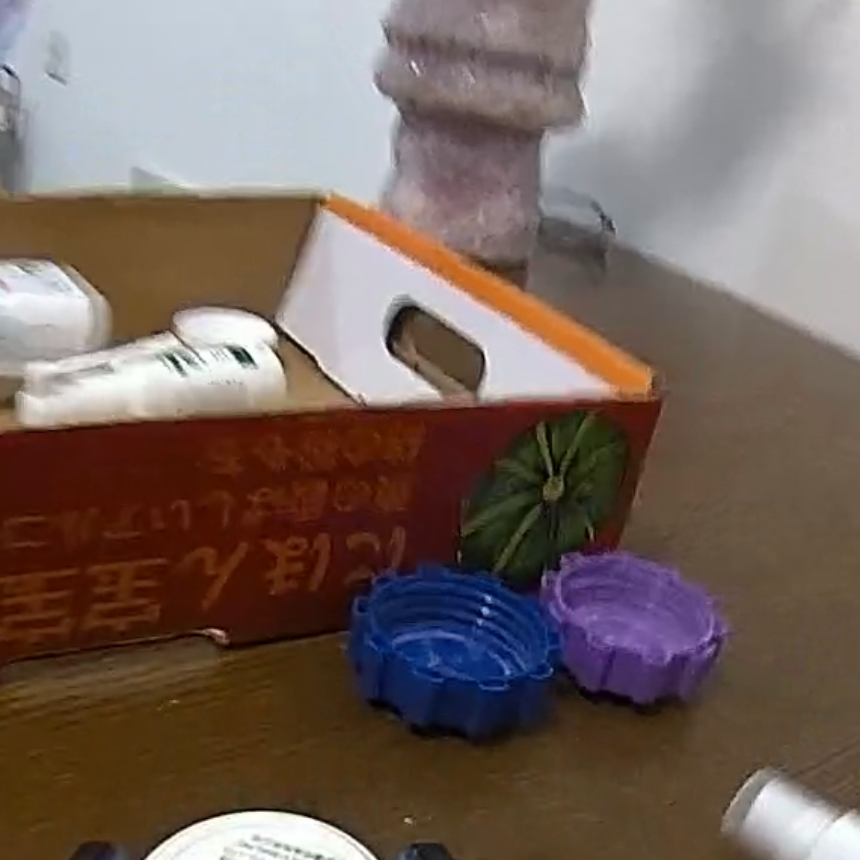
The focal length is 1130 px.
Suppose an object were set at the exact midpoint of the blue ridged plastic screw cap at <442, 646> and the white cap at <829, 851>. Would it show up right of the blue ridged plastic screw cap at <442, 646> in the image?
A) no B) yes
B)
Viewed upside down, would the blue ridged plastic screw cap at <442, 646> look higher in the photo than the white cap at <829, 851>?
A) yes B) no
B)
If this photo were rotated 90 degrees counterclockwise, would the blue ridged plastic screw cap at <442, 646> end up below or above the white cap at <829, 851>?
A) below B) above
A)
